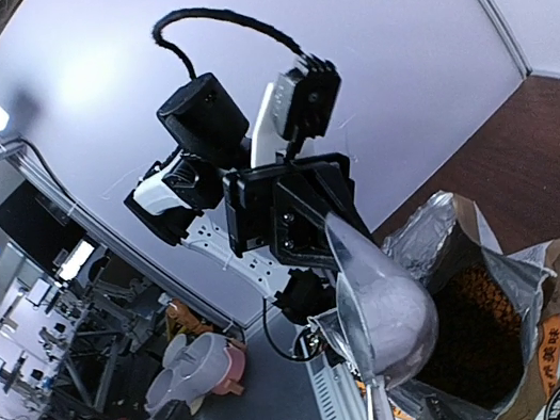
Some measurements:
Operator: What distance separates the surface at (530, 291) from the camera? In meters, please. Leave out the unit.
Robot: 0.17
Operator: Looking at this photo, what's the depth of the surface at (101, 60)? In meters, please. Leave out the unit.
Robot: 0.64
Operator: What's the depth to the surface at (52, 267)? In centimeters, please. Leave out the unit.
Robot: 78
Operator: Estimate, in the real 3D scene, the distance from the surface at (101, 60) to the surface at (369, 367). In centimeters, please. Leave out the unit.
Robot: 74
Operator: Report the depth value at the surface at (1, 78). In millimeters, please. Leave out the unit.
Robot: 607
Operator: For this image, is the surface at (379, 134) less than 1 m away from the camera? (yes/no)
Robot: yes
